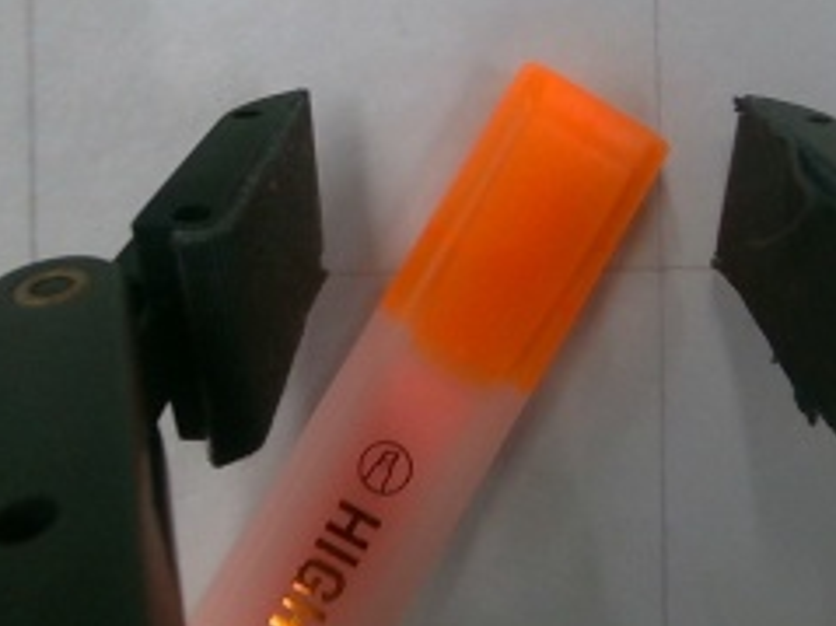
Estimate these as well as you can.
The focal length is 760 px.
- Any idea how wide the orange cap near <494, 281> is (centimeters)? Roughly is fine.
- 2cm or so.
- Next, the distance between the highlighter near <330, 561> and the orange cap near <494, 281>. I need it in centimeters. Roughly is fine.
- Roughly 4cm in a straight line.
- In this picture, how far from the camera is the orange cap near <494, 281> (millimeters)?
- Looks like 99mm.
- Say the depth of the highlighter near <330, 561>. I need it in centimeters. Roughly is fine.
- 10cm, roughly.
